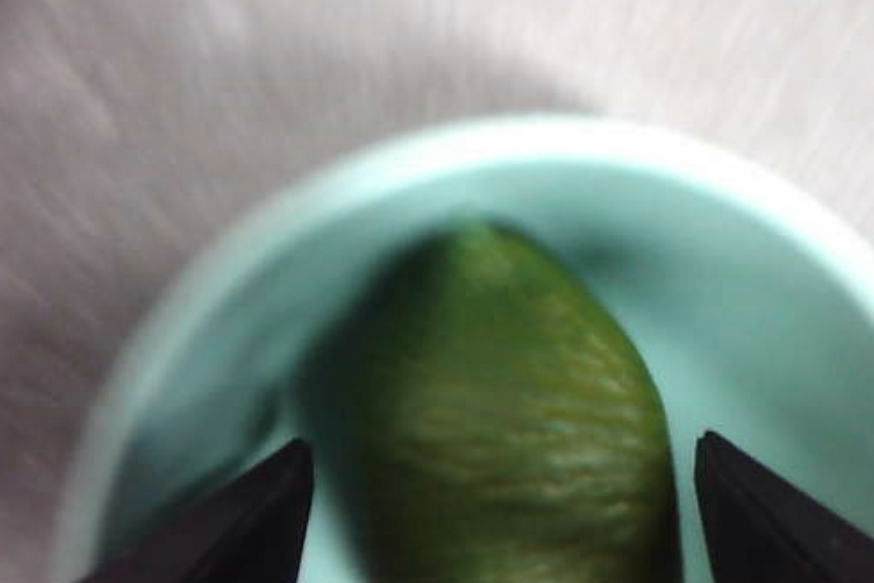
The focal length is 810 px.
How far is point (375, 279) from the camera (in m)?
0.126
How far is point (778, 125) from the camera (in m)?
0.167
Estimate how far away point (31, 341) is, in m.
0.148
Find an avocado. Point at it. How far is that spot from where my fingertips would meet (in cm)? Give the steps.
Where the fingertips would meet: at (513, 459), depth ≈ 12.3 cm
Avocado: at (512, 460), depth ≈ 10.5 cm
Ahead = object depth - fingertip depth = 10.5 - 12.3 = -1.8 cm
Right of the fingertips ≈ 0.0 cm
Down from the fingertips ≈ -0.4 cm
Distance = √(ahead² + right² + down²) = √((-1.8)² + 0.0² + (-0.4)²) = 1.8 cm
